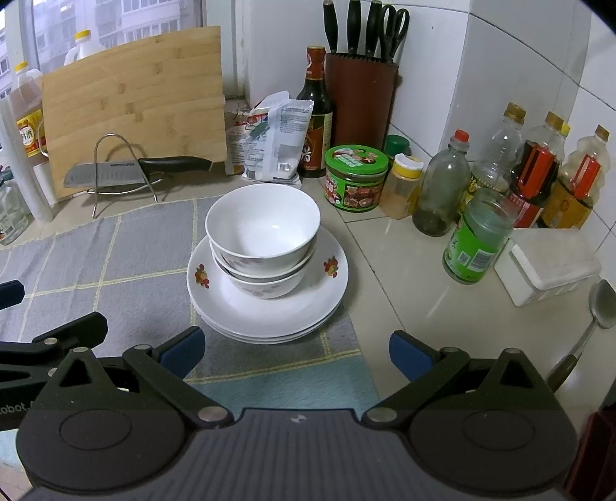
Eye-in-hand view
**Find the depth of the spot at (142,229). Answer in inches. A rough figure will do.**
Approximately 17 inches.

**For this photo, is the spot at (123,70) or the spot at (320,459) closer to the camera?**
The spot at (320,459).

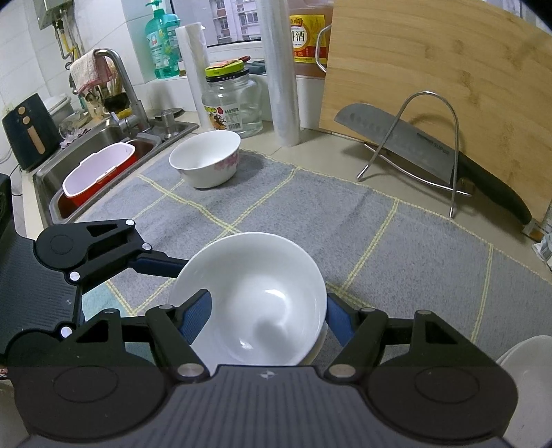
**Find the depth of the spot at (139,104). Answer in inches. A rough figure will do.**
Approximately 23 inches.

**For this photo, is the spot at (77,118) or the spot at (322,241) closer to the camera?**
The spot at (322,241).

